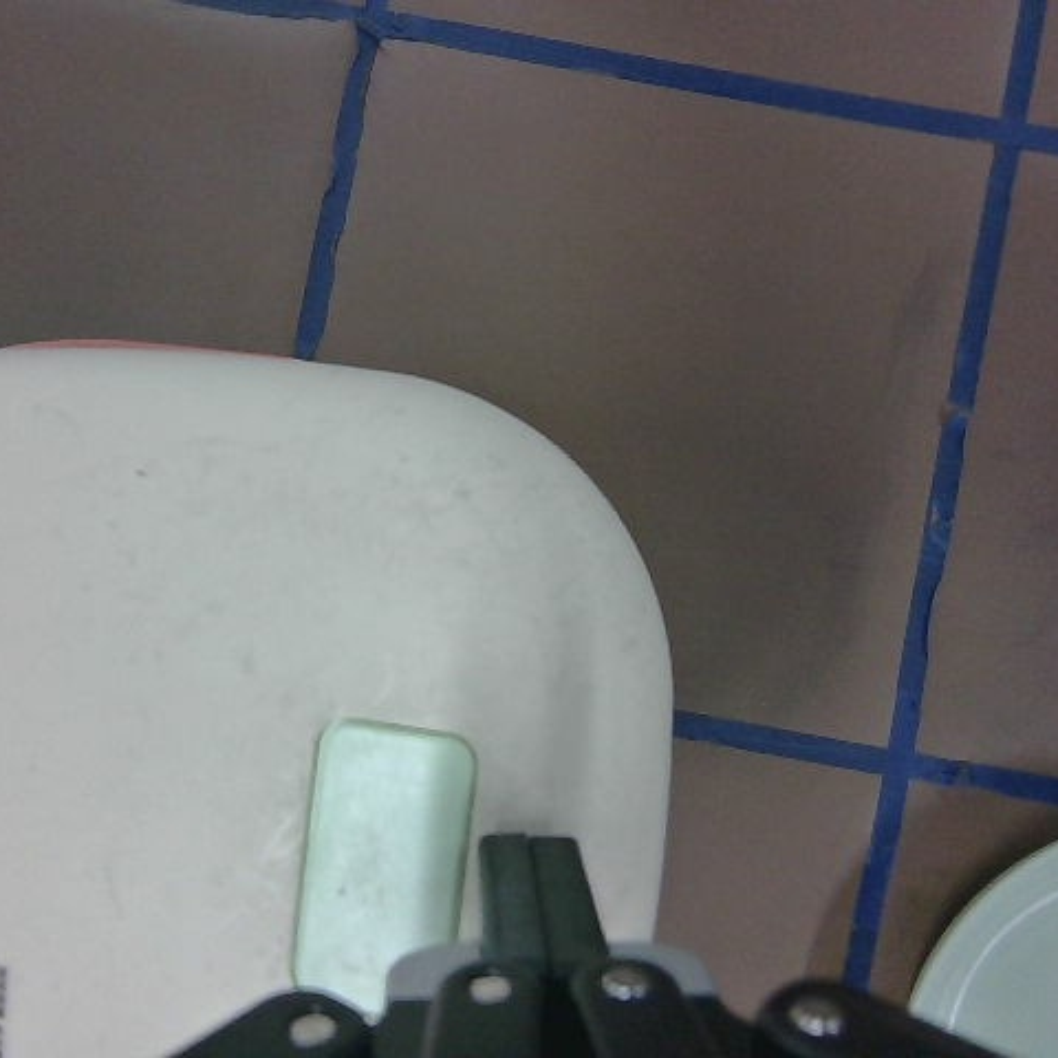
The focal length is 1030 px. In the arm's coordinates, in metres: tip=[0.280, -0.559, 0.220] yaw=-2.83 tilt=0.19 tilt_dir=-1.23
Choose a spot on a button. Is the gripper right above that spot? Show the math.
Button: at (384, 849)
Going straight down, the gripper lands at: (491, 728)
Error right in the picture ≈ -0.024 m
Error up in the picture ≈ 0.000 m
Picture right, in the arm's axes = (cos(yaw), sin(yaw)) = (cos(-2.83), sin(-2.83)) = (-0.952, -0.307)
Picture up, in the arm's axes = (-sin(yaw), cos(yaw)) = (0.307, -0.952)
Move = error right · picture right + error up · picture up = -0.024 · (-0.952, -0.307) + 0.000 · (0.307, -0.952) = (0.023, 0.007) m
New position = tip + move = (0.280, -0.559) + (0.023, 0.007) = (0.303, -0.552) m
Length of the move = √(0.023² + 0.007²) = 0.024 m
Lined up (within 0.02 m)? 0.024 ≥ 0.02, so no
